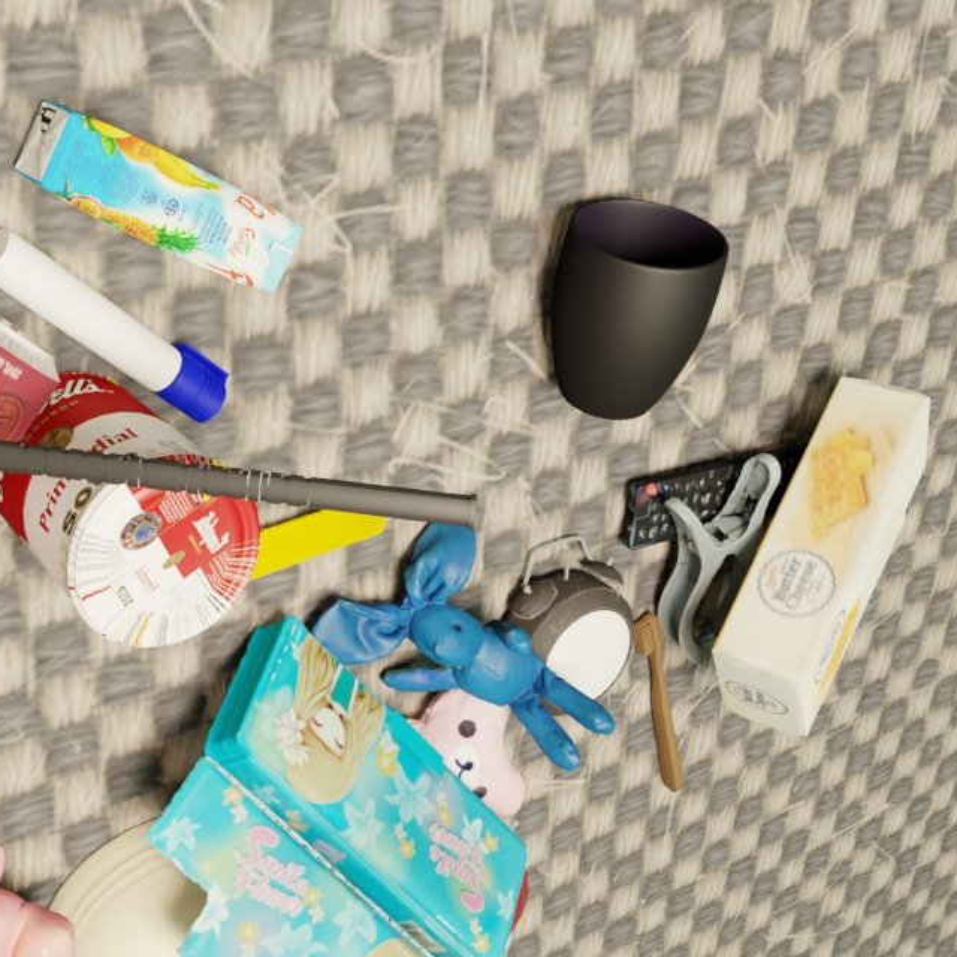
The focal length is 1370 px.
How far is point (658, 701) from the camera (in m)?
0.943
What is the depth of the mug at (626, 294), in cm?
75.1
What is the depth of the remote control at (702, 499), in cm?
88.4
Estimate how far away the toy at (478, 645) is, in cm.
78.2
